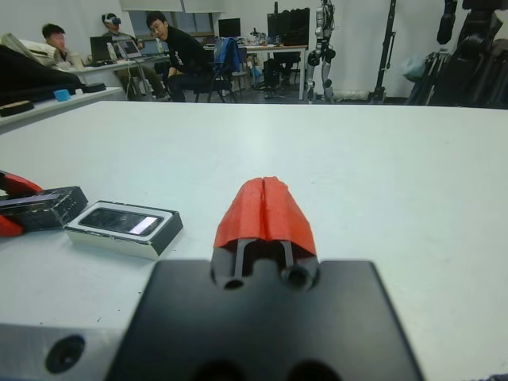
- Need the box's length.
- 10.7 cm.
